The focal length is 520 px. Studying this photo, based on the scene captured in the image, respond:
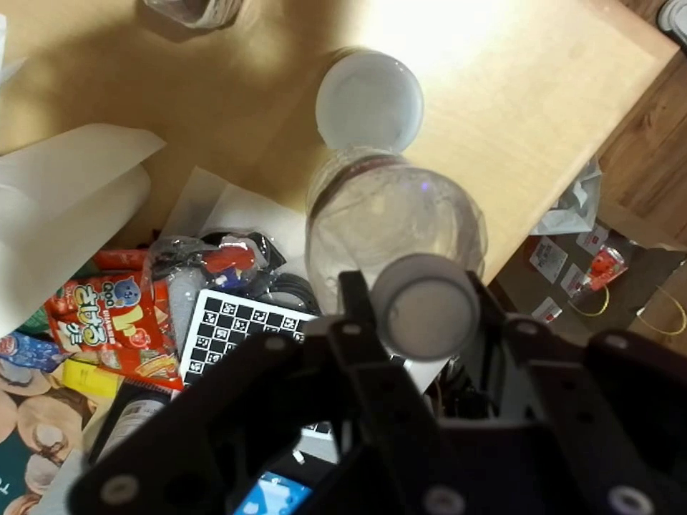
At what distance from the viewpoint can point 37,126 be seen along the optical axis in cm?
59.9

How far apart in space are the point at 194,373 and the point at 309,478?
0.237 m

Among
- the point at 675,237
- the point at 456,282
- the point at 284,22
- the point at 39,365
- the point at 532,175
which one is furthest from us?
the point at 675,237

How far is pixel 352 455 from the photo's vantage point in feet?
0.299

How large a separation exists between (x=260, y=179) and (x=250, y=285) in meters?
0.132

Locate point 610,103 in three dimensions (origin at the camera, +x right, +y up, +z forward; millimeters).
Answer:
(305, 177, 619)

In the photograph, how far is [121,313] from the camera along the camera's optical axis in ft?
2.066

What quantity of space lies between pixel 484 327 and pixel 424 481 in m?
0.073

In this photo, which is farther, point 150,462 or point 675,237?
point 675,237

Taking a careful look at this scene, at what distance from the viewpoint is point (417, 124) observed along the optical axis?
1.343 ft

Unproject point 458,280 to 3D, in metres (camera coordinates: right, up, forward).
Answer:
(0.031, -0.006, 0.146)

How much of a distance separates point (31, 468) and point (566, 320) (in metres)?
1.071

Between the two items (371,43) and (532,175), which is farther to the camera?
(532,175)

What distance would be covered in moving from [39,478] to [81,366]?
0.152m

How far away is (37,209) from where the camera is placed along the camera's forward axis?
1.179 ft

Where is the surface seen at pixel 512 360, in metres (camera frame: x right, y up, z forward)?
(0.038, -0.023, 0.120)

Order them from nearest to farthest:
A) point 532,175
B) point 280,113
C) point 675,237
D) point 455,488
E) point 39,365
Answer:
point 455,488, point 280,113, point 532,175, point 39,365, point 675,237

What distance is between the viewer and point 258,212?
2.108 feet

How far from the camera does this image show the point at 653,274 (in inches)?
46.28

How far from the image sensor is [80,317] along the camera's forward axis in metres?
0.632

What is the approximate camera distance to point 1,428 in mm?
626

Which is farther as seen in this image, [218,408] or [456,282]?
[456,282]

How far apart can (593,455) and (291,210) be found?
1.931 ft
